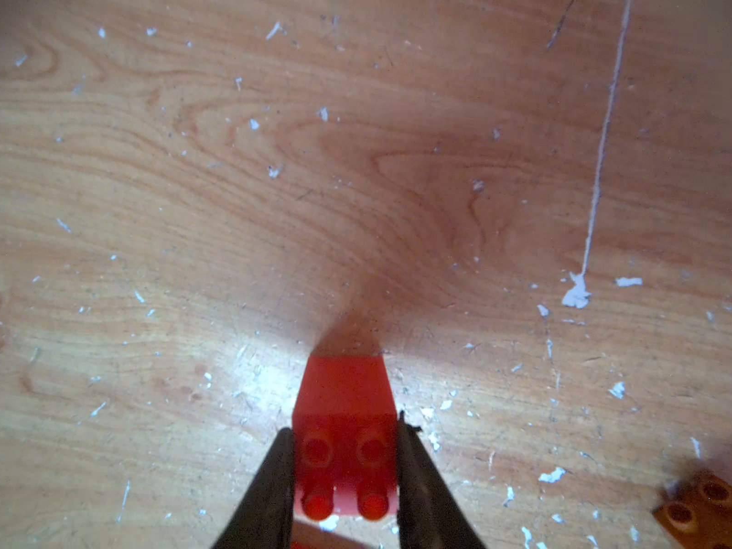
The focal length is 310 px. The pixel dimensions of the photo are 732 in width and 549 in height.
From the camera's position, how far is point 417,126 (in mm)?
118

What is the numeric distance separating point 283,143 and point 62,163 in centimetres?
8.8

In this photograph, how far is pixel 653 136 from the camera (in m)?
0.122

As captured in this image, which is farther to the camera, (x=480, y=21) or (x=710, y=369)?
(x=710, y=369)

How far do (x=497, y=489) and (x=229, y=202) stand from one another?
0.164 metres

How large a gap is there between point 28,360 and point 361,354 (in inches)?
5.68

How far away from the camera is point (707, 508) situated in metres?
0.141

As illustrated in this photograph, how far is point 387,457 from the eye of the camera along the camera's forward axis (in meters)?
0.085

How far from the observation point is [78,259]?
119mm

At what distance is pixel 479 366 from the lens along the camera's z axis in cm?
13.4

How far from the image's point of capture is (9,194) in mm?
114

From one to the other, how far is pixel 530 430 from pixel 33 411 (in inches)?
8.65

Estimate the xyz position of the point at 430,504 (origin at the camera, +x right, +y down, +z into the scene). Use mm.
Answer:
(13, 45, 67)

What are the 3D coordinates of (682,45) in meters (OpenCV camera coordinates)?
(0.115, -0.078, 0.118)

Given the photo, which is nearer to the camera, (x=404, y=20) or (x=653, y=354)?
(x=404, y=20)

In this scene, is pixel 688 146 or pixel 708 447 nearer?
pixel 688 146

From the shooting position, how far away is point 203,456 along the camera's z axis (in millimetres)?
135

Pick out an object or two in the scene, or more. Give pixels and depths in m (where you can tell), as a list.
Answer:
- small red brick (345, 385): 0.105 m
- brown brick (721, 514)
